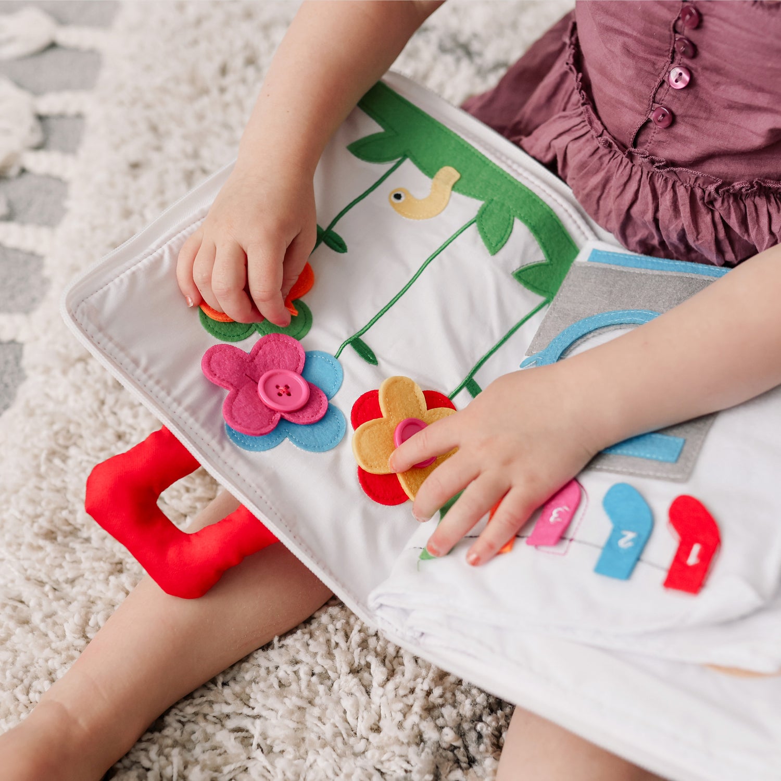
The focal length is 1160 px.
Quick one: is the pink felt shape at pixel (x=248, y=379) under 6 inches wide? Yes
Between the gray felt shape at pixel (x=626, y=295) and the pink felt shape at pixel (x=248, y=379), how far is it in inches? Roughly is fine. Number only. 8
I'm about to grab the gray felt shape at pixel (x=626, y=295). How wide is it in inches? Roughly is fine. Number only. 4
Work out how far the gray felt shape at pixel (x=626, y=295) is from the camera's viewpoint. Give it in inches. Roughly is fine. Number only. 25
